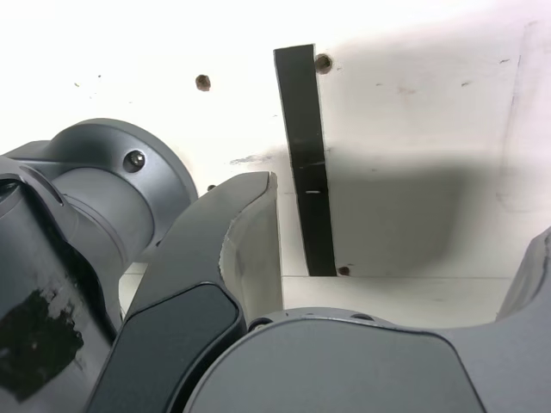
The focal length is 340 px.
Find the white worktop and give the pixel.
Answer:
(430, 113)

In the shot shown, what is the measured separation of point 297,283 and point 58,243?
0.513 ft

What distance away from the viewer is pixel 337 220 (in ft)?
0.69

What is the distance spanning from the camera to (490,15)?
0.469 feet

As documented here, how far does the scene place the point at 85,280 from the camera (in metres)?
0.16

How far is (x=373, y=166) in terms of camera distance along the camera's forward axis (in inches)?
7.42

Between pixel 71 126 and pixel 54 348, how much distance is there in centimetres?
12.6

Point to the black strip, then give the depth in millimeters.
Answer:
(306, 163), 195 millimeters

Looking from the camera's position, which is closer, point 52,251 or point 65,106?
point 52,251

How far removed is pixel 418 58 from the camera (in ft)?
0.51

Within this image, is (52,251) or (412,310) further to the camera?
(412,310)

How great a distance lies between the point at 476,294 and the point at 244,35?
21.6cm

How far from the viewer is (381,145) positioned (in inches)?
7.14

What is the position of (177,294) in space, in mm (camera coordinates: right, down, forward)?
(-21, 19, 73)

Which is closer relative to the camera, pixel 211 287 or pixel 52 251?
pixel 211 287

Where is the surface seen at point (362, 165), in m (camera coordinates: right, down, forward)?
(0.051, -0.023, 0.189)

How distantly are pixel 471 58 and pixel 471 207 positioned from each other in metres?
0.08

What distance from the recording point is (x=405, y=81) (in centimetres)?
16.2

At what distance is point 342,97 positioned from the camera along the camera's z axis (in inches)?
6.76
